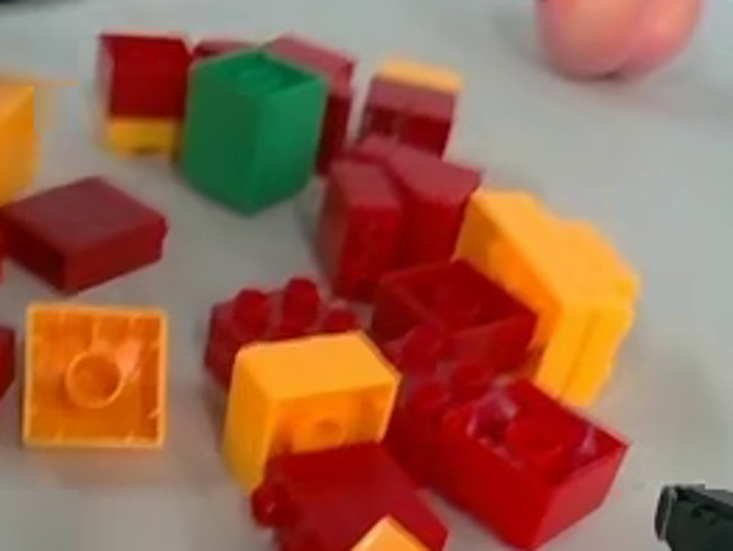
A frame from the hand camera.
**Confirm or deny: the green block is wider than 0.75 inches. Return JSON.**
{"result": true}

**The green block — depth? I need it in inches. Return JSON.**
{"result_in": 13.7}

